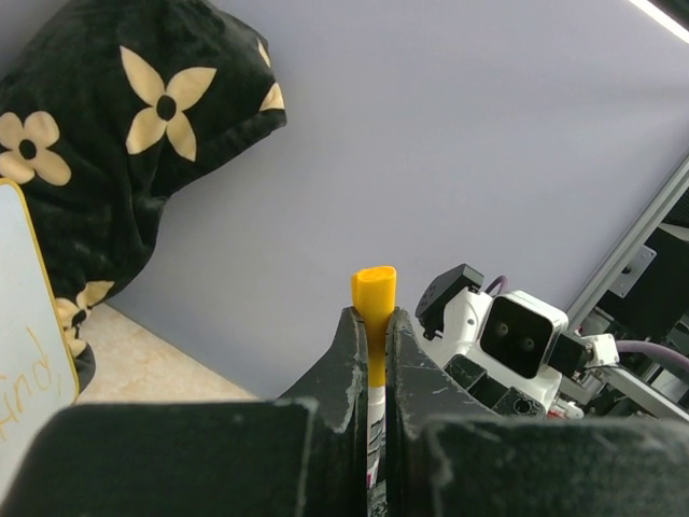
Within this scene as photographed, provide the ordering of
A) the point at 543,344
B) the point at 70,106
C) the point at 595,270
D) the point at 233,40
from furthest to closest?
the point at 595,270, the point at 233,40, the point at 70,106, the point at 543,344

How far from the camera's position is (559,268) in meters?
0.829

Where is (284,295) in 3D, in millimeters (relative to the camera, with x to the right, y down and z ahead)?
(-109, 69, 878)

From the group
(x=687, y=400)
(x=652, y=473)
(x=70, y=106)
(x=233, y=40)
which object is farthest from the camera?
(x=687, y=400)

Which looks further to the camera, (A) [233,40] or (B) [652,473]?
(A) [233,40]

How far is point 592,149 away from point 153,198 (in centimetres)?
72.1

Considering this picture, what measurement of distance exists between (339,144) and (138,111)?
0.314 meters

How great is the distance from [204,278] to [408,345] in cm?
81.6

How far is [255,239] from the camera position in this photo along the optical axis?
33.73 inches

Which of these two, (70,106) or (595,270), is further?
(595,270)

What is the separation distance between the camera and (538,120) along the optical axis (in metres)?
0.773

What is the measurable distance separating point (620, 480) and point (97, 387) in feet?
2.486

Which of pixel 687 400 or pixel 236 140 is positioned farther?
pixel 687 400

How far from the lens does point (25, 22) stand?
29.86 inches

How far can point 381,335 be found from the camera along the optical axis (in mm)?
135

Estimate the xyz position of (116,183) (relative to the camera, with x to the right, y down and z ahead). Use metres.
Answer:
(-0.312, -0.103, 0.662)

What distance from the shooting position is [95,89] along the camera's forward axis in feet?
2.083

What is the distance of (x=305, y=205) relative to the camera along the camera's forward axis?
0.837 m

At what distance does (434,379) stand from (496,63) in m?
0.792

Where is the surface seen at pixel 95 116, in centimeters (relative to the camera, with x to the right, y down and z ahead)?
(-32.8, -18.7, 63.6)

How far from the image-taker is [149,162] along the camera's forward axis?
673mm

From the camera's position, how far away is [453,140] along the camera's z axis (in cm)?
79.2

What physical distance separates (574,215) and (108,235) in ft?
2.488
